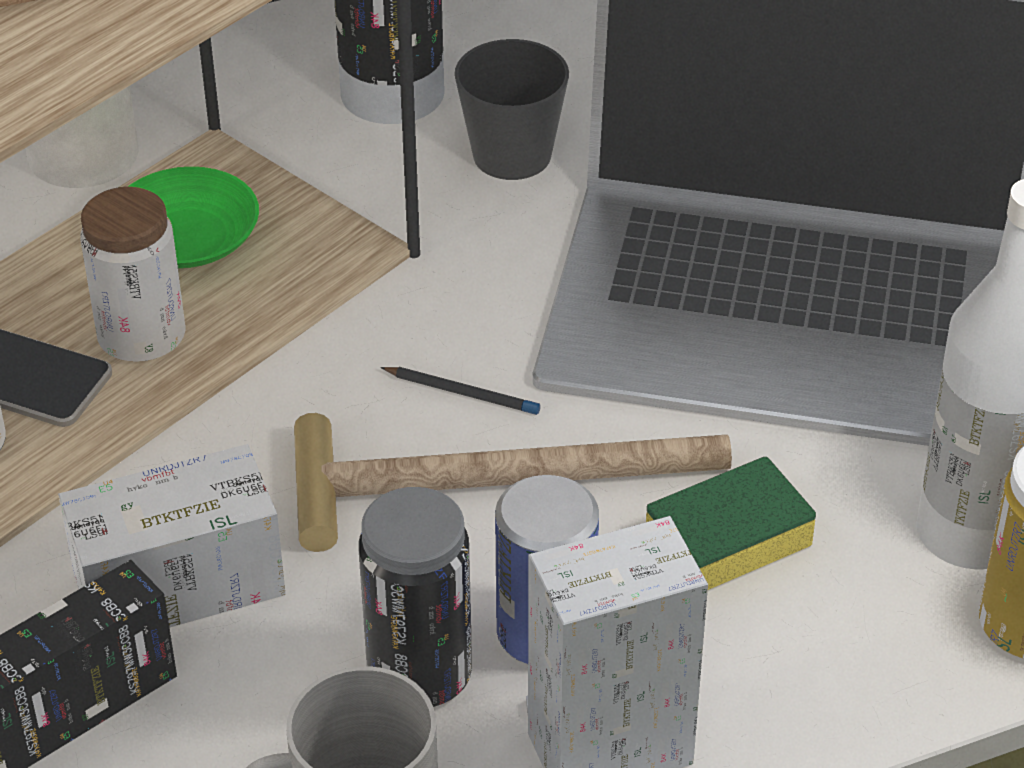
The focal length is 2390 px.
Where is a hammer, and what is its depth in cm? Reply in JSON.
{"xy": [473, 470], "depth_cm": 167.7}
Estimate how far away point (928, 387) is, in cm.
174.9
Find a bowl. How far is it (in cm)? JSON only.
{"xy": [204, 211], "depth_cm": 189.6}
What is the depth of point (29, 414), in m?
1.733
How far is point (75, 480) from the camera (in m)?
1.691
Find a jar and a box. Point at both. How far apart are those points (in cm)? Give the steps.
Jar: pixel (417, 590), depth ≈ 146.5 cm
Box: pixel (183, 533), depth ≈ 155.3 cm
Gap across the image ≈ 15.8 cm
Depth gap = 155.3 - 146.5 = 8.8 cm
Straight-line distance = √(gap across the image² + depth gap²) = √(15.8² + 8.8²) = 18.1 cm
